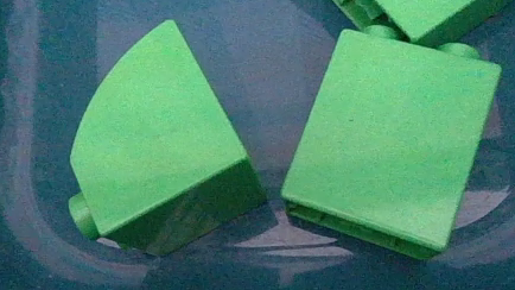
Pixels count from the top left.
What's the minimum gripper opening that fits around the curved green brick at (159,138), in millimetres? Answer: around 29 millimetres
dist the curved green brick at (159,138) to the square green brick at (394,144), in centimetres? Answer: around 4.4 centimetres
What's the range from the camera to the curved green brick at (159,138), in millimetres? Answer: around 81 millimetres
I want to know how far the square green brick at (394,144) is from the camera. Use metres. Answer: around 0.088 metres
